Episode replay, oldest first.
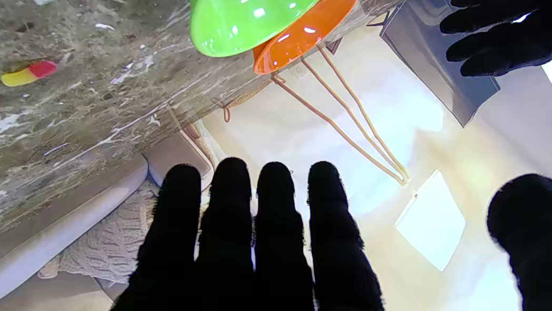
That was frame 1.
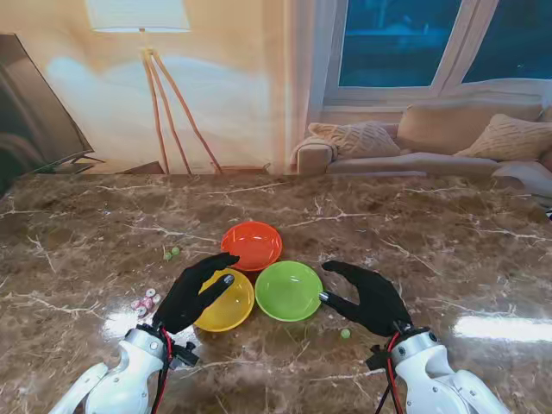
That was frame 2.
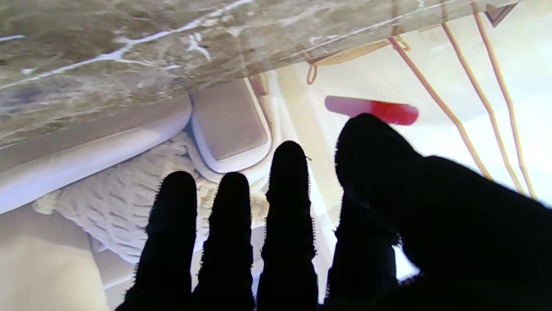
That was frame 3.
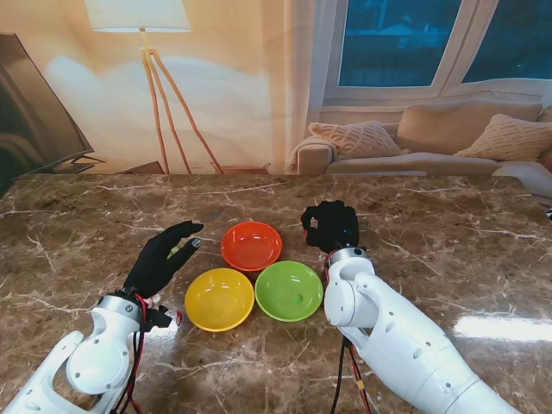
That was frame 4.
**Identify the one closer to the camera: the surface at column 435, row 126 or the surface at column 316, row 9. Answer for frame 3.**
the surface at column 316, row 9

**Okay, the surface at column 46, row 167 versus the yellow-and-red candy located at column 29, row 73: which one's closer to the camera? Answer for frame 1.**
The yellow-and-red candy located at column 29, row 73 is nearer.

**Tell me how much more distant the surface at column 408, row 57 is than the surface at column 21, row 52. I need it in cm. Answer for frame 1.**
Something like 68.4 centimetres.

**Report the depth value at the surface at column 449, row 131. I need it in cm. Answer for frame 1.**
79.5 centimetres.

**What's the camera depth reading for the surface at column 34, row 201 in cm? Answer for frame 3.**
It's 36.8 centimetres away.

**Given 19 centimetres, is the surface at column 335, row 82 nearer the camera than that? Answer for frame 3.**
No

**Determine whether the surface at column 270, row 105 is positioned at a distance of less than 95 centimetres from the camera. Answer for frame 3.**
Yes

